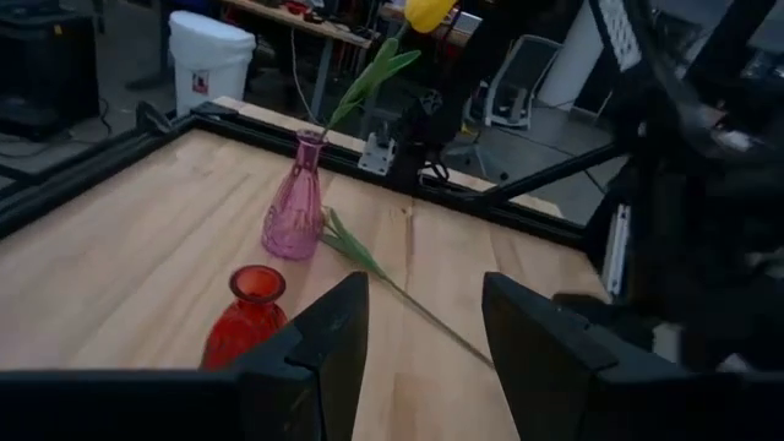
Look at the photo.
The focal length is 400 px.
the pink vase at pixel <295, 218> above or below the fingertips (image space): above
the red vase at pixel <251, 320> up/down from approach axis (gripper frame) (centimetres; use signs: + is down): +10.1
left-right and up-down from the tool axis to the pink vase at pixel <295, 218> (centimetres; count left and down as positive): (+12.4, +9.3)
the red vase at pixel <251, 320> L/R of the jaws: left
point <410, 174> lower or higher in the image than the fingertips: higher
